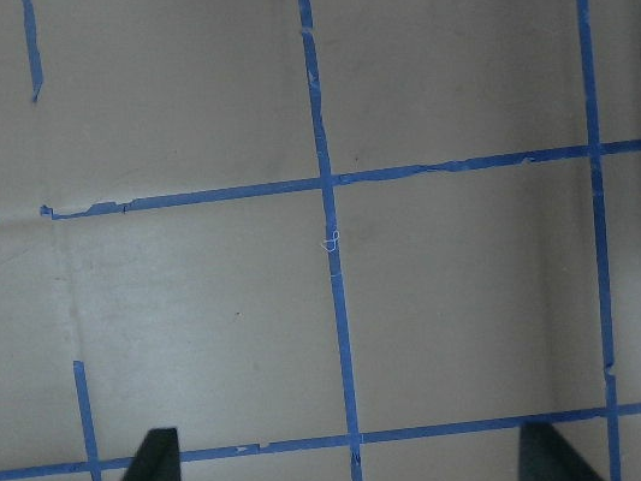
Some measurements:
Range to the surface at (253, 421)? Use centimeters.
about 51.5 centimeters
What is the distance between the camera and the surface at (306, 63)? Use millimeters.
about 482 millimeters
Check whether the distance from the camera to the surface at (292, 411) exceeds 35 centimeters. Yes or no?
yes
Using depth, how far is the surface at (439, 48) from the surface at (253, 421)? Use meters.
about 0.374 meters
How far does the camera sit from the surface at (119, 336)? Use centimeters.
about 50.6 centimeters
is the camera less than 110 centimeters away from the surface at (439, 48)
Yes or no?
yes
